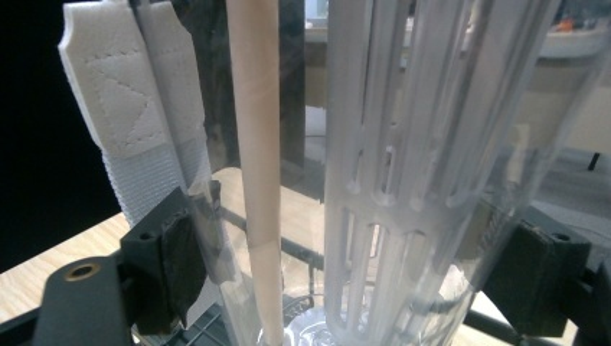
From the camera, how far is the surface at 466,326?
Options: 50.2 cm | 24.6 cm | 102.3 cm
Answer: 24.6 cm
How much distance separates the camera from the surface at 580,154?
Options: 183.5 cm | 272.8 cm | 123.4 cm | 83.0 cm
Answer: 183.5 cm
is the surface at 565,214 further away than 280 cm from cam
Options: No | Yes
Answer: No
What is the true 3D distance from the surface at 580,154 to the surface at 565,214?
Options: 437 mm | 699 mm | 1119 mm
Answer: 699 mm
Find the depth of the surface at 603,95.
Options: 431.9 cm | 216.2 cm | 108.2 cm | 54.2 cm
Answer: 108.2 cm
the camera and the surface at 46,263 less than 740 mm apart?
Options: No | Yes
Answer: Yes
